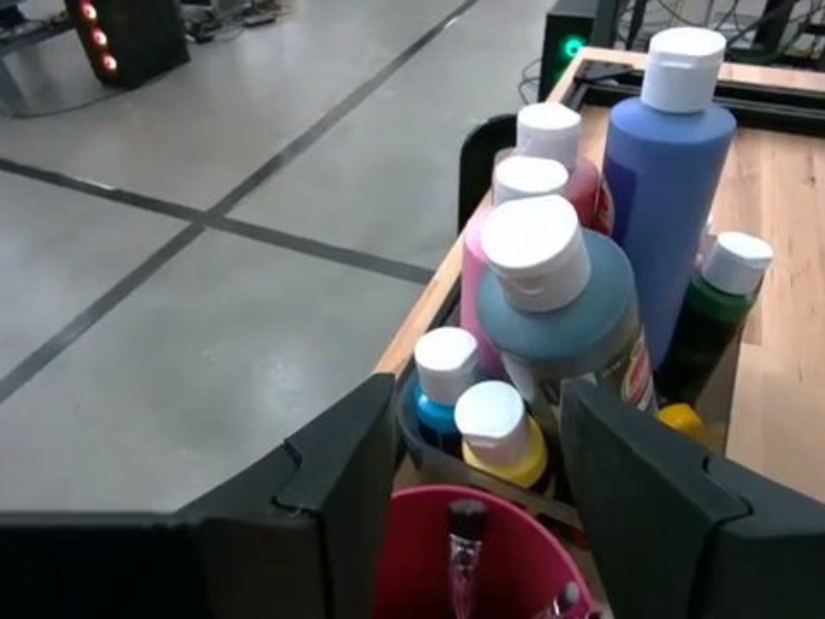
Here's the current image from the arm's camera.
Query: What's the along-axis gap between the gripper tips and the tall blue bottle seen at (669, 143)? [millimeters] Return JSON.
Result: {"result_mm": 130}
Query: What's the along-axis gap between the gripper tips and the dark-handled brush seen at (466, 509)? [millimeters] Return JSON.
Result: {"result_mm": 33}
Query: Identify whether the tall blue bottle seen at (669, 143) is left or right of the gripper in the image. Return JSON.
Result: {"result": "right"}
